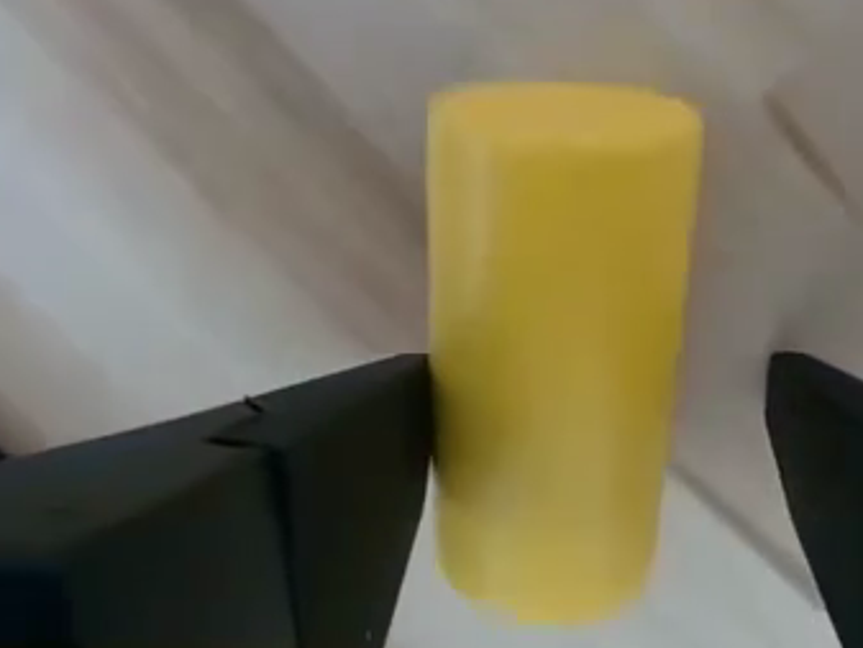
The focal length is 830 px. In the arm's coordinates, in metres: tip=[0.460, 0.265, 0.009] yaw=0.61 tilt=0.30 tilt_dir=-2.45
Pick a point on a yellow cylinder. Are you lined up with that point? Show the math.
Yellow cylinder: pixel (564, 344)
Going straight down, the gripper lands at: (602, 393)
Offset right in the image ≈ -0.002 m
Offset up in the image ≈ 0.013 m
Image right, in the arm's axes = (cos(yaw), sin(yaw)) = (cos(0.61), sin(0.61)) = (0.820, 0.573)
Image up, in the arm's axes = (-sin(yaw), cos(yaw)) = (-0.573, 0.820)
Move = offset right × image right + offset up × image up = -0.002 × (0.820, 0.573) + 0.013 × (-0.573, 0.820) = (-0.009, 0.010) m
Target = tip + move = (0.460, 0.265) + (-0.009, 0.010) = (0.451, 0.275) m
Length of the move = √((-0.009)² + 0.010²) = 0.013 m
Lined up (within 0.02 m)? 0.013 < 0.02, so yes
